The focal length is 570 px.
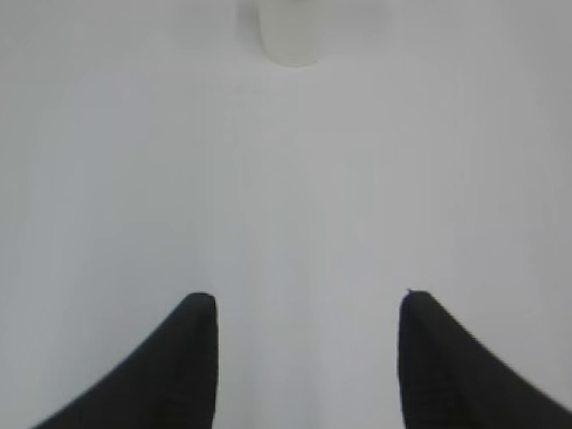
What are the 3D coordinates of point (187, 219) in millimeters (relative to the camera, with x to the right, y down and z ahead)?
(-67, 3, 395)

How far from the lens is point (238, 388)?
1.118ft

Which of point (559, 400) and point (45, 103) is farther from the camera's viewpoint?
point (45, 103)

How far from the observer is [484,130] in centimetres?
43.6

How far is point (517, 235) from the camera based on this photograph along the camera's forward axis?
391mm

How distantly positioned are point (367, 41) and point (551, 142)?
16.9cm

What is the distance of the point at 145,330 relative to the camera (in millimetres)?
357

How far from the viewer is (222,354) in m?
0.350

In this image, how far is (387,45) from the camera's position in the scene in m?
0.481

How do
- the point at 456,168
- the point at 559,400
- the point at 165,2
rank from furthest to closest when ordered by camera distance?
the point at 165,2
the point at 456,168
the point at 559,400

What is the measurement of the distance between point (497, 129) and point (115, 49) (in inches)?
12.35

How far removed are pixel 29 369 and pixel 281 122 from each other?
236mm

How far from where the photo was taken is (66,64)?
18.30 inches

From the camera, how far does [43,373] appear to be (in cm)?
34.4

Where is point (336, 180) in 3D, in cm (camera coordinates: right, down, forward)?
(3.6, -2.4, 41.2)

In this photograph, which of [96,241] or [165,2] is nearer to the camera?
[96,241]

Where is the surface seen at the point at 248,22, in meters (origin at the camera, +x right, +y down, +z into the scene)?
(-0.032, -0.166, 0.492)

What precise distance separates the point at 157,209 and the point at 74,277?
6.8 cm

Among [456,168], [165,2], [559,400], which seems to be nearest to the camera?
[559,400]

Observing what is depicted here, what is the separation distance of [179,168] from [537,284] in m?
0.255

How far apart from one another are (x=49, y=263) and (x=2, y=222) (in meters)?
0.048

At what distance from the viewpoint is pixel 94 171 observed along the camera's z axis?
1.358ft
